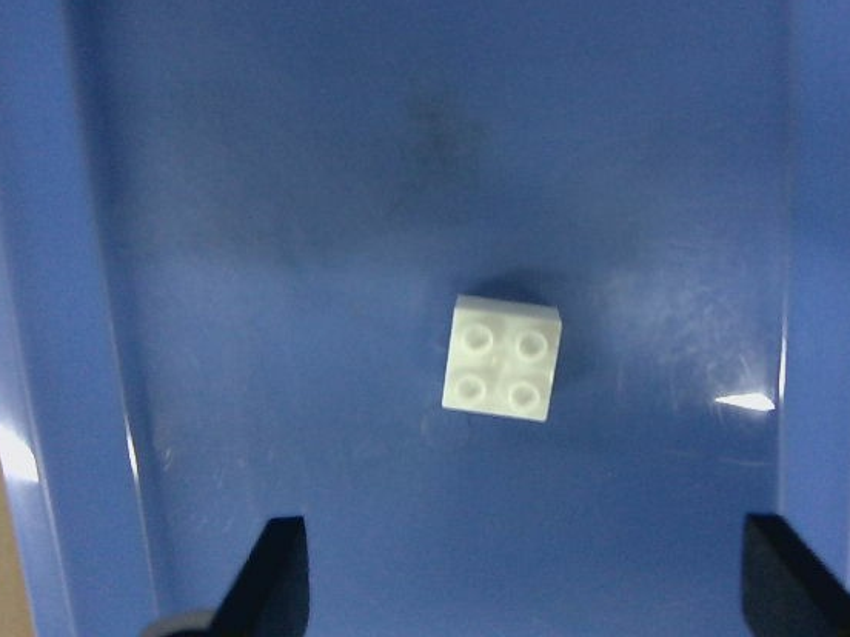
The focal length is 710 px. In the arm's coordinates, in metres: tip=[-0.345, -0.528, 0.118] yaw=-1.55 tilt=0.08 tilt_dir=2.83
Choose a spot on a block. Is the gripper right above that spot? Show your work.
Block: at (504, 345)
Spot straight below the gripper: (514, 389)
Offset right in the image ≈ -0.003 m
Offset up in the image ≈ 0.015 m
Image right, in the arm's axes = (cos(yaw), sin(yaw)) = (cos(-1.55), sin(-1.55)) = (0.021, -1.000)
Image up, in the arm's axes = (-sin(yaw), cos(yaw)) = (1.000, 0.021)
Move = offset right × image right + offset up × image up = -0.003 × (0.021, -1.000) + 0.015 × (1.000, 0.021) = (0.015, 0.003) m
Goal = tip + move = (-0.345, -0.528) + (0.015, 0.003) = (-0.330, -0.525) m
Distance to move = √(0.015² + 0.003²) = 0.015 m
Lined up (within 0.02 m)? 0.015 < 0.02, so yes
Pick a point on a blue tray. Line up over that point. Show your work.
Blue tray: at (277, 125)
Spot straight below the gripper: (514, 389)
Offset right in the image ≈ -0.086 m
Offset up in the image ≈ 0.092 m
Image right, in the arm's axes = (cos(yaw), sin(yaw)) = (cos(-1.55), sin(-1.55)) = (0.021, -1.000)
Image up, in the arm's axes = (-sin(yaw), cos(yaw)) = (1.000, 0.021)
Move = offset right × image right + offset up × image up = -0.086 × (0.021, -1.000) + 0.092 × (1.000, 0.021) = (0.090, 0.088) m
Goal = tip + move = (-0.345, -0.528) + (0.090, 0.088) = (-0.255, -0.440) m
Distance to move = √(0.090² + 0.088²) = 0.126 m
Lined up before moving (within 0.02 m)? 0.126 ≥ 0.02, so no
